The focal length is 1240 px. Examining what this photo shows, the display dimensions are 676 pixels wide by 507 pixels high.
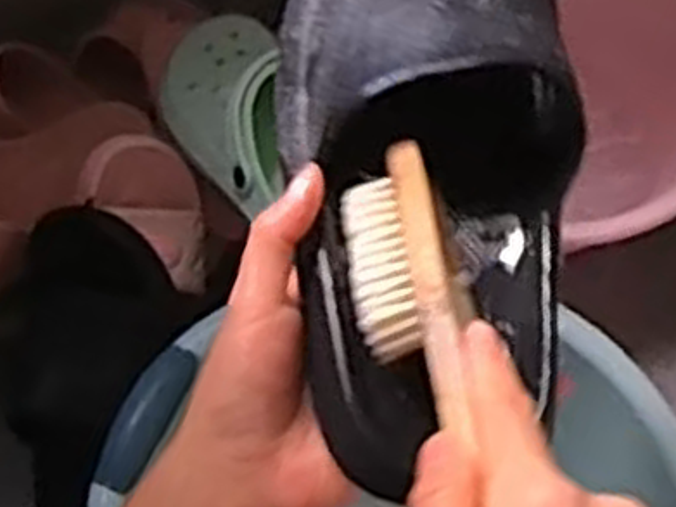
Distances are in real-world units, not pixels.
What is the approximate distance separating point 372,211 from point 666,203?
51.2 centimetres

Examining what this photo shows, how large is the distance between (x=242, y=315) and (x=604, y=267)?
608 mm

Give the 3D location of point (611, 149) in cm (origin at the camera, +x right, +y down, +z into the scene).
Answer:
(22.3, -8.5, 102.5)

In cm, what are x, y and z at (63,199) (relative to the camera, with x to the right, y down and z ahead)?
(-19.4, -3.8, 86.7)

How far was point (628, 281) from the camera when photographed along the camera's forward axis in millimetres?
999

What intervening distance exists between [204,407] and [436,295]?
93 millimetres

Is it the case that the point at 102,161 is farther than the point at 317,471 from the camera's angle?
Yes

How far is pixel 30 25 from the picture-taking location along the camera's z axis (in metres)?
1.168

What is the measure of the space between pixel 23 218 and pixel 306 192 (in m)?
0.446

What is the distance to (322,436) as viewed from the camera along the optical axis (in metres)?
0.455

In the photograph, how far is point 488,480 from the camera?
36.5 centimetres

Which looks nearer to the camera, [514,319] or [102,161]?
[514,319]

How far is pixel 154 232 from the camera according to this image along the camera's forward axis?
0.876m

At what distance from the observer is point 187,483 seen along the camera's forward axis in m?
0.435

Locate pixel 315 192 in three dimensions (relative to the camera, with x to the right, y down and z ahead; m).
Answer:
(-0.008, -0.022, 0.458)

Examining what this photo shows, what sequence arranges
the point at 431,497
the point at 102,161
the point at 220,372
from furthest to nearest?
the point at 102,161 → the point at 220,372 → the point at 431,497

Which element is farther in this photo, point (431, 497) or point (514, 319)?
point (514, 319)

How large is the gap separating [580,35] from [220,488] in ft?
2.376

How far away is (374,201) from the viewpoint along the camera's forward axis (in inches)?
18.36

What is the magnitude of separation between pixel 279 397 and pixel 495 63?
14.5cm

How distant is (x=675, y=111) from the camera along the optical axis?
39.24 inches

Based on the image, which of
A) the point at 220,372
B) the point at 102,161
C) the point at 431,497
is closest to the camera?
the point at 431,497

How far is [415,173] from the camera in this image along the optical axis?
18.06 inches
